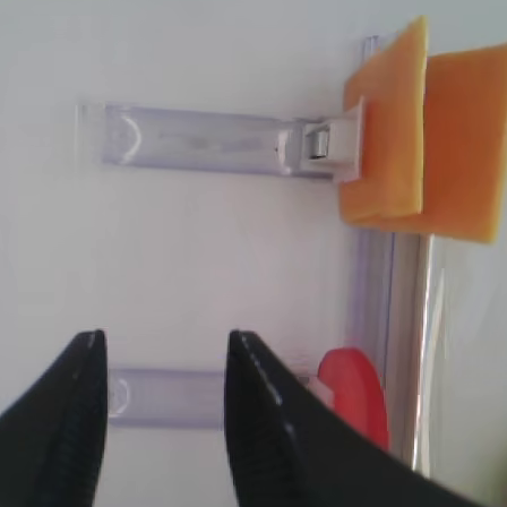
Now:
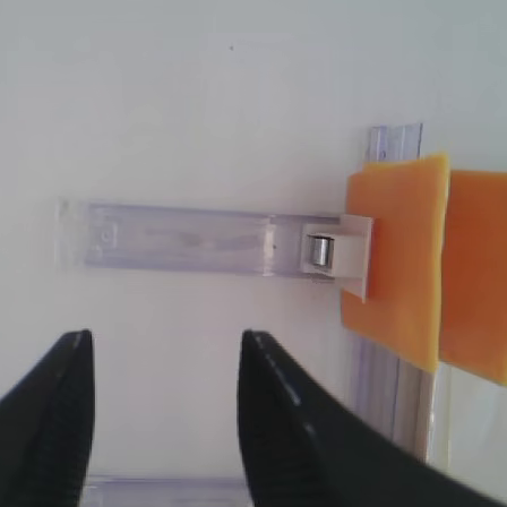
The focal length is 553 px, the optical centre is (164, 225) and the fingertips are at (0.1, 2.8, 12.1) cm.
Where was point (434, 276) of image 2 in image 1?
[415, 123]
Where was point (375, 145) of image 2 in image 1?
[368, 53]
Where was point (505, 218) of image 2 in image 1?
[482, 88]
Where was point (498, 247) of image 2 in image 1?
[477, 114]
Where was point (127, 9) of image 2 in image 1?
out of view
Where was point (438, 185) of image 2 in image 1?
[419, 40]
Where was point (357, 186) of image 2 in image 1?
[351, 82]
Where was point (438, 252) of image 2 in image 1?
[420, 102]
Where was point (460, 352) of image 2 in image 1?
[445, 223]
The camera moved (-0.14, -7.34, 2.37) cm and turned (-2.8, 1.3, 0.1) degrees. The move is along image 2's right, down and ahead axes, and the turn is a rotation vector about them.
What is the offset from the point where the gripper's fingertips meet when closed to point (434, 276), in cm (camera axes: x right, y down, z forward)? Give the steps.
Same point in image 1: (415, 123)
Lens distortion: small
With the camera's turn undone = (415, 123) rotated by (2.8, -1.3, -0.1) degrees = (402, 96)
Shift in y = 96 - 276 = -180 px
Pixels from centre = 96 - 225 = -129 px
Depth = (focal length * move down - pixels from centre * move ahead) / shift = (553 * (-7.34) - (-129) * 2.37) / (-180) = (-4059.02 - (-305.73)) / (-180) = -3753.29 / (-180) = 20.9 cm
Right of the camera ≈ 10.0 cm
Down from the camera ≈ 1.9 cm
From the fingertips = (right, down, depth) - fingertips = (10.0, 1.9, 20.9) - (0.1, 2.8, 12.1) = (9.9, -0.9, 8.8) cm
If I closed now, would that point be between the fingertips? no
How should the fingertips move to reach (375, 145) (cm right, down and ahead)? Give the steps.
Same point in image 1: (368, 53)
Lens distortion: small
With the camera's turn undone = (368, 53) rotated by (2.8, -1.3, -0.1) degrees = (357, 24)
Shift in y = 24 - 145 = -121 px
Pixels from centre = 24 - 225 = -201 px
Depth = (focal length * move down - pixels from centre * move ahead) / shift = (553 * (-7.34) - (-201) * 2.37) / (-121) = (-4059.02 - (-476.37)) / (-121) = -3582.65 / (-121) = 29.6 cm
Right of the camera = (x - centre x) * depth / focal length = (375 - 164) * 29.6 / 553 = 11.3 cm
Down from the camera = (y - centre y) * depth / focal length = (145 - 225) * 29.6 / 553 = -4.3 cm
From the fingertips = (right, down, depth) - fingertips = (11.3, -4.3, 29.6) - (0.1, 2.8, 12.1) = (11.2, -7.1, 17.5) cm
If I closed now, would that point be between the fingertips? no
